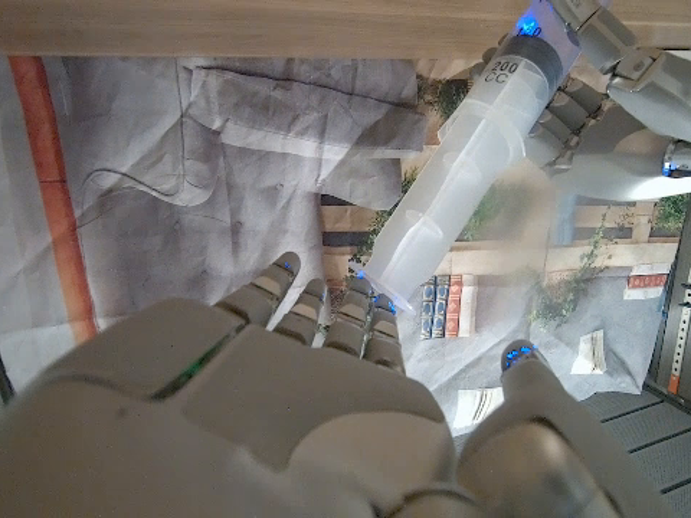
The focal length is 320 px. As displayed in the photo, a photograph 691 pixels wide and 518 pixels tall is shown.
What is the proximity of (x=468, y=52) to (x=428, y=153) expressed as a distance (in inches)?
7.08

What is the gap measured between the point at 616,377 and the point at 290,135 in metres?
1.10

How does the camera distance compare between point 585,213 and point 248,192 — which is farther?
point 585,213

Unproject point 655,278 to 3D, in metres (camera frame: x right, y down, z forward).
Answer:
(0.894, 0.052, 0.870)

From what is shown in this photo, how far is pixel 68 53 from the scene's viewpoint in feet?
1.70

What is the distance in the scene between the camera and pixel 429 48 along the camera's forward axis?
0.58 metres

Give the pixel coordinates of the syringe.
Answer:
[467, 171]

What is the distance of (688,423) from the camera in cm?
165.4

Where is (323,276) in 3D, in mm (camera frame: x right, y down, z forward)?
(-45, 37, 690)

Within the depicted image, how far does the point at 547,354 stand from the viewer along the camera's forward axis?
0.79 meters

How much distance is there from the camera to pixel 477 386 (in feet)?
2.53

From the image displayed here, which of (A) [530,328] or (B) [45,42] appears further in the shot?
(A) [530,328]

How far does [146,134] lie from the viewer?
1.870ft

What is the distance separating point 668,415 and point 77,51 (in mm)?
2798

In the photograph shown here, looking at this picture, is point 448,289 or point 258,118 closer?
point 258,118

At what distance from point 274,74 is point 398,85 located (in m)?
0.23

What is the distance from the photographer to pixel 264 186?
613 mm

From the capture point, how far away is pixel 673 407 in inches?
69.39
